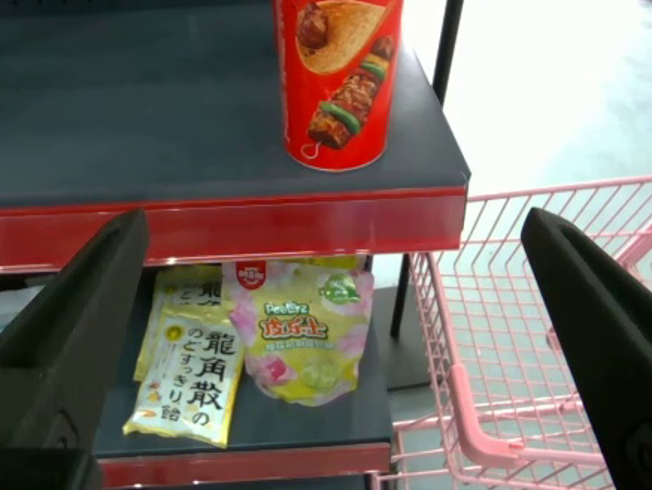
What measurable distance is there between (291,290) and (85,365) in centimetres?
46.7

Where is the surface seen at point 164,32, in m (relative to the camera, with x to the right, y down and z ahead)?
(-0.150, -0.198, 0.437)

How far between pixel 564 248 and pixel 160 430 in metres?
0.604

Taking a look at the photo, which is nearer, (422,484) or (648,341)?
(648,341)

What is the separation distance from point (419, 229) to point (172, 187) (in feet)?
0.509

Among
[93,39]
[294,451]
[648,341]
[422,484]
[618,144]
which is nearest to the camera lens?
[648,341]

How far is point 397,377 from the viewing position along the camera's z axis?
1.210 m

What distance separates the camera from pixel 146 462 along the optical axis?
23.35 inches

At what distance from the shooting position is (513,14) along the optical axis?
2.578 metres

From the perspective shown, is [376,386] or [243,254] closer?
[243,254]

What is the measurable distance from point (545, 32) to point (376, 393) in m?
2.444

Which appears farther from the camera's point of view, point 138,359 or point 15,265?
point 138,359

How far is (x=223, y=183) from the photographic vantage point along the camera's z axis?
289mm

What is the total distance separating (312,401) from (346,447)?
7.4 cm

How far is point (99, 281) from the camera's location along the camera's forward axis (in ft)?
0.306

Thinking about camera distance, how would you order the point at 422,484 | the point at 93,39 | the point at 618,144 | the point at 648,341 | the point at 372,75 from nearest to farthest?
the point at 648,341 < the point at 372,75 < the point at 93,39 < the point at 422,484 < the point at 618,144

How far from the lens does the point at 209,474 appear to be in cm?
61.0

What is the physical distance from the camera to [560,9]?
2638 millimetres

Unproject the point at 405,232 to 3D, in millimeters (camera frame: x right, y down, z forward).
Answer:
(49, -7, 308)

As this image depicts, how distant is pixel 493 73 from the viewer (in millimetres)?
2253

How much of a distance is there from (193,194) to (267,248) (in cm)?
5.6

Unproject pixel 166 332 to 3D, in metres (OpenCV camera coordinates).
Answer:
(-0.230, 0.127, 0.680)

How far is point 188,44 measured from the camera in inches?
16.52
